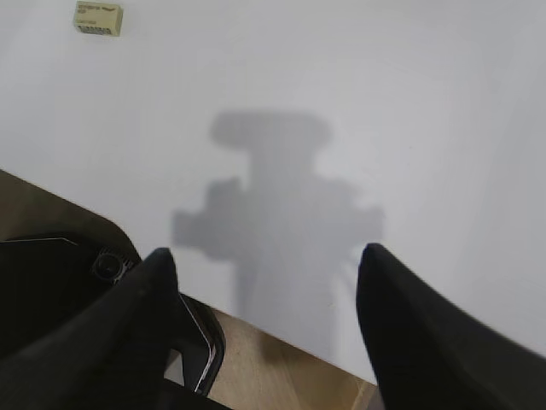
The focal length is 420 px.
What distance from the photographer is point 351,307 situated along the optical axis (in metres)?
0.289

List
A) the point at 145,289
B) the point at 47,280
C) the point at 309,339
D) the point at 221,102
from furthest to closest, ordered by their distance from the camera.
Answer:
the point at 47,280 → the point at 221,102 → the point at 309,339 → the point at 145,289

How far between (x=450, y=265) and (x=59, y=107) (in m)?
0.304

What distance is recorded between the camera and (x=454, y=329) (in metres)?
0.077

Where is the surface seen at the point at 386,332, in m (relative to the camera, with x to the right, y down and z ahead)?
(0.026, 0.034, 0.098)

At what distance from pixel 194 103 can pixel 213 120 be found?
1.9cm

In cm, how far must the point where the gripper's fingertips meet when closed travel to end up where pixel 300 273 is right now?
17.6

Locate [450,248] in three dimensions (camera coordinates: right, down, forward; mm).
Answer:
(125, 43, 300)

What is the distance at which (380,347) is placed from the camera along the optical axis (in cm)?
10.4

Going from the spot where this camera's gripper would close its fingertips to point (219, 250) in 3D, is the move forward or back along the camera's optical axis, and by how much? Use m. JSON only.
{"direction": "forward", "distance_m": 0.172}

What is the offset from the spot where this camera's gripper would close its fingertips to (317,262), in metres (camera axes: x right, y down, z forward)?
(0.031, 0.026, 0.173)

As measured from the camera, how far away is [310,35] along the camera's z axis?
329 mm

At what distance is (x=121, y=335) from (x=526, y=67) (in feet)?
1.183

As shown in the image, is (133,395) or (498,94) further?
(498,94)

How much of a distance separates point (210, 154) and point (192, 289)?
0.096m

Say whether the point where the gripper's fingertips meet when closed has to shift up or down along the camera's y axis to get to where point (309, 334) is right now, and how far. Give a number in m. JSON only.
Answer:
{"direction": "down", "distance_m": 0.073}

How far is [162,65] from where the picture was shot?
1.046 feet

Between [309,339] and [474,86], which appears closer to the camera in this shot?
[309,339]

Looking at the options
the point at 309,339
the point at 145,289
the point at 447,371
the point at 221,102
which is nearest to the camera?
the point at 447,371

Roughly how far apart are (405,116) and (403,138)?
0.018m

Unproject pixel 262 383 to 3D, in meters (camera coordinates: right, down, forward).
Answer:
(-0.027, 0.426, 0.923)

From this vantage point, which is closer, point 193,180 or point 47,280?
point 193,180

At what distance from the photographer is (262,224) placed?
29.8 centimetres

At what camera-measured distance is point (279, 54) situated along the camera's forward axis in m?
0.325

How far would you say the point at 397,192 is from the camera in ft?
1.006

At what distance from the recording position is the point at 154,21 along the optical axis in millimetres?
326

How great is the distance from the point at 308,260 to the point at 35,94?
0.233 metres
